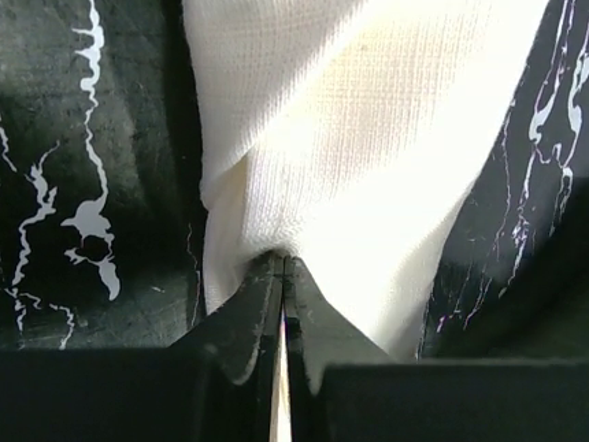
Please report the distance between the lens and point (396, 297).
~166 mm
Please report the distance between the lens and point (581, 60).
~267 mm
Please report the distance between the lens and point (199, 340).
~87 mm
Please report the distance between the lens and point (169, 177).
~127 mm
